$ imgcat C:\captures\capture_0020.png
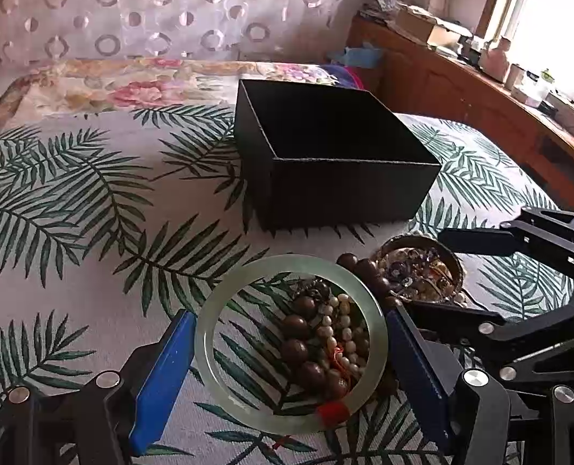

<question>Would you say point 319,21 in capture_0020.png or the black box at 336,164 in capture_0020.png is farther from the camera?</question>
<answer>point 319,21 in capture_0020.png</answer>
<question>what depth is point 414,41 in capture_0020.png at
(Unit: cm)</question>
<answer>150.2 centimeters</answer>
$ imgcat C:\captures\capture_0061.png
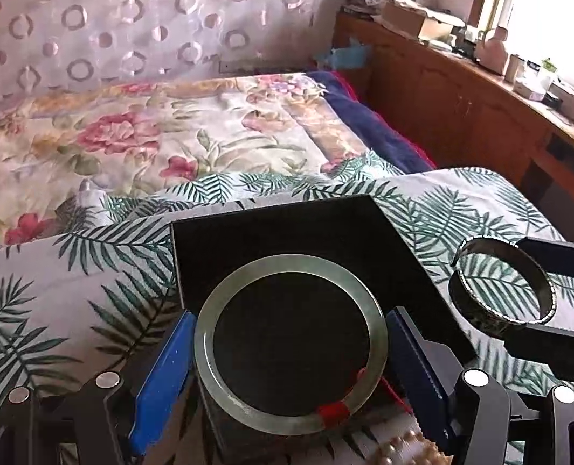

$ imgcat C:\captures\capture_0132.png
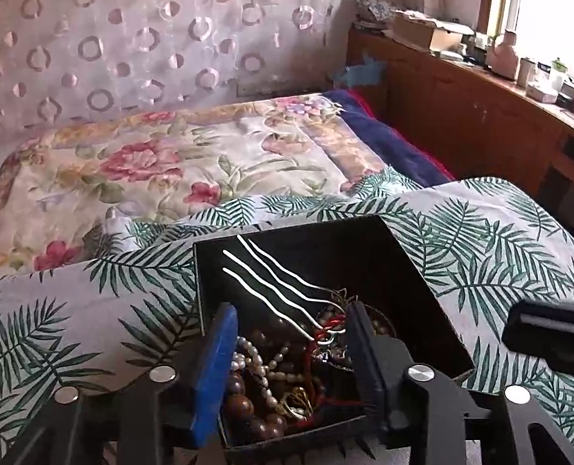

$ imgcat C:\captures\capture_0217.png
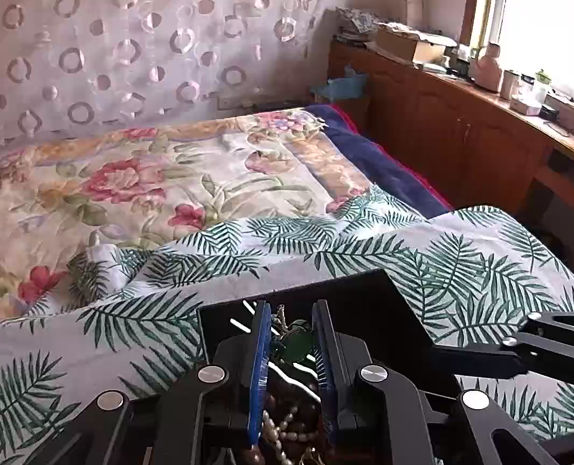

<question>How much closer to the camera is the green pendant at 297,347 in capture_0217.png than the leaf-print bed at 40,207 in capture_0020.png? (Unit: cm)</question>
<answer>6.6 centimeters</answer>
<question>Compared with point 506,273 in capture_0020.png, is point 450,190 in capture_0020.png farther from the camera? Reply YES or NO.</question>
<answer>YES</answer>
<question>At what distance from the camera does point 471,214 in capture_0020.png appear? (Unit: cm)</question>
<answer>28.4 centimeters</answer>
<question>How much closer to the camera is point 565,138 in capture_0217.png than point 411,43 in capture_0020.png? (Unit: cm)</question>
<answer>60.2 centimeters</answer>
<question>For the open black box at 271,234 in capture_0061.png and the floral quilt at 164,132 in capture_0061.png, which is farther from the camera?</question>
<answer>the floral quilt</answer>
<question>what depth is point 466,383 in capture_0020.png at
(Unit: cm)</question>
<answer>6.8 centimeters</answer>
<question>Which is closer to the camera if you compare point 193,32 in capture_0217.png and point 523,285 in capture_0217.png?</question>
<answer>point 523,285 in capture_0217.png</answer>
